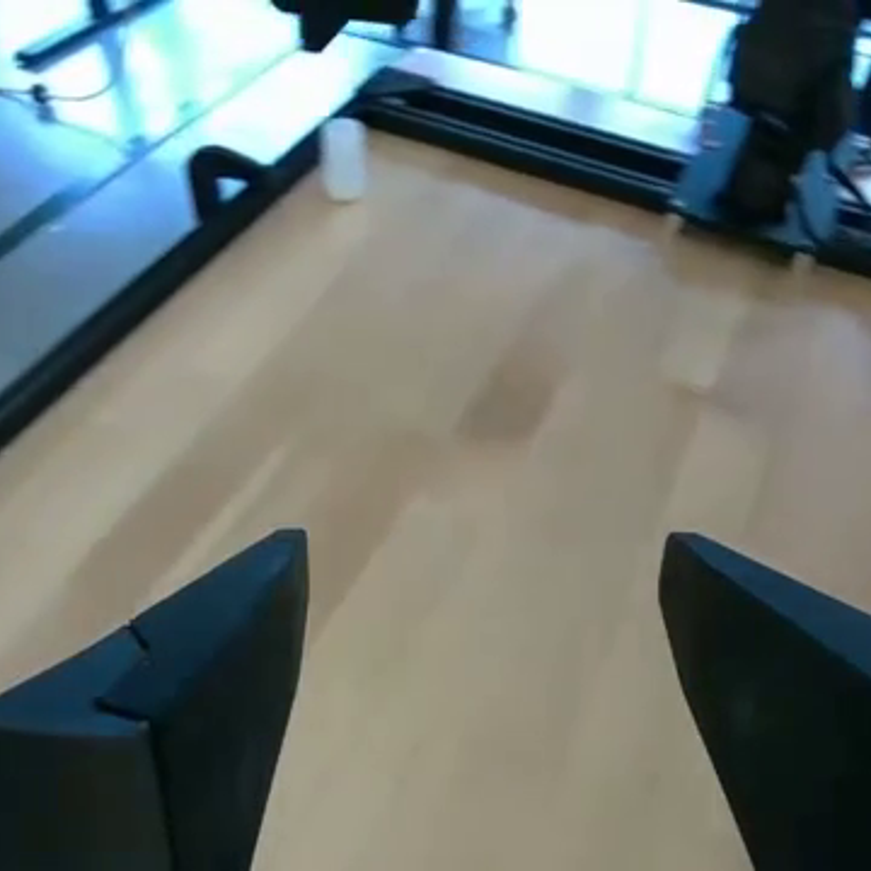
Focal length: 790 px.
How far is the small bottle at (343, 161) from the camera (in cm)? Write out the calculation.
Physical span ≈ 6.7 cm
Endpoints: (343, 119), (343, 202)
Span in pixels = 202 − 119 = 83 px
Distance from the camera = focal length × physical span / span in pixels = 790 × 6.7 / 83 = 63.8 cm
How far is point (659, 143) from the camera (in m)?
0.710
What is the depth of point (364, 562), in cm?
44.8
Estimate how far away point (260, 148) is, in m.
0.676
